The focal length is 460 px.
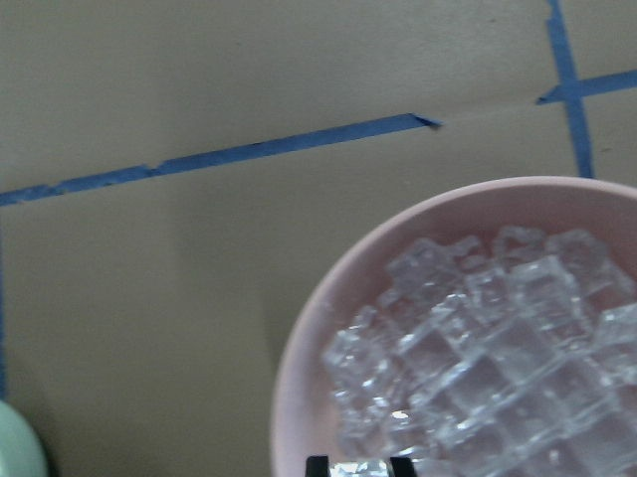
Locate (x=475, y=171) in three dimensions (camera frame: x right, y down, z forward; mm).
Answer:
(89, -37, 260)

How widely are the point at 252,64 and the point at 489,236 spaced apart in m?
0.17

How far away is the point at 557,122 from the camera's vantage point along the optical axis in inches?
10.18

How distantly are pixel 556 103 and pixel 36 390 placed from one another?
0.35 meters

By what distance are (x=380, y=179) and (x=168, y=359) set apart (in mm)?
165

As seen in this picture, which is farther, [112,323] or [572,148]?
[112,323]

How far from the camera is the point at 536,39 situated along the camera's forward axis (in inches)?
10.42

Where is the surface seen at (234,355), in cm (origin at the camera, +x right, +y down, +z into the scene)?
(-5.0, 7.0, 27.2)

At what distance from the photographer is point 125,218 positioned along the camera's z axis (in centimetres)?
28.4

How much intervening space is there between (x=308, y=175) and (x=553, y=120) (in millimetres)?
143

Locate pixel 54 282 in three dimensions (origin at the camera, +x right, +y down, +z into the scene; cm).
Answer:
(-16.6, 2.9, 28.7)

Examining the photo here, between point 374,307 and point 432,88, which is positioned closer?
point 374,307

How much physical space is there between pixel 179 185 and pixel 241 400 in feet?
0.44

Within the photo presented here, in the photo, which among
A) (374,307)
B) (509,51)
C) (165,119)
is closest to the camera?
(374,307)

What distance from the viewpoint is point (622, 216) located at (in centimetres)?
20.8

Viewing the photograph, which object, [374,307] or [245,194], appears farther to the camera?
[245,194]

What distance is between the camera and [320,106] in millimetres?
278

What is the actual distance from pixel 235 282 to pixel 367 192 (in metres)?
0.10

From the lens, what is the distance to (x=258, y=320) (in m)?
0.27

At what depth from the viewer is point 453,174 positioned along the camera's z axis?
26.3 centimetres

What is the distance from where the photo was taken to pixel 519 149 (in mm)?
259

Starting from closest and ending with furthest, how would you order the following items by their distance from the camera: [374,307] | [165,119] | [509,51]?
[374,307] < [509,51] < [165,119]

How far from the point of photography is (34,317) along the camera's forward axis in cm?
28.7
